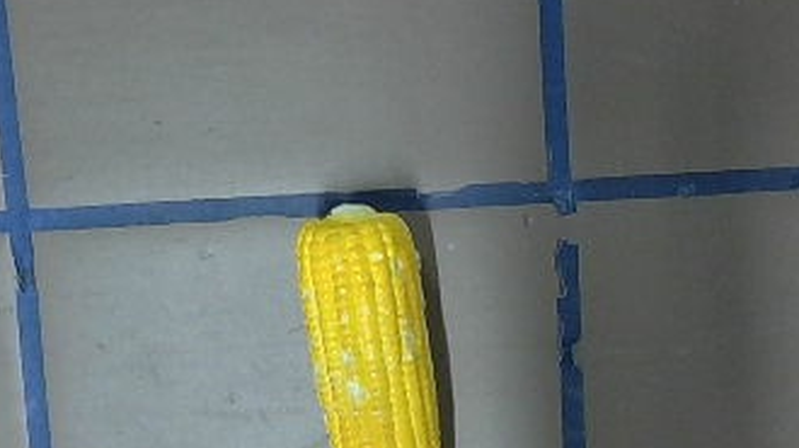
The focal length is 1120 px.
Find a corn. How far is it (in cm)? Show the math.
Location: (378, 403)
Edges: (327, 428), (440, 412)
Apparent size = √((440 - 327)² + (428 - 412)²) = 114 px
True size ≈ 4.7 cm
Distance from the camera = focal length × true size / apparent size = 1120 × 4.7 / 114 = 46.2 cm
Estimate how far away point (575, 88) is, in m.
0.48
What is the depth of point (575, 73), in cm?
48.1
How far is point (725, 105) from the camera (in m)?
0.48
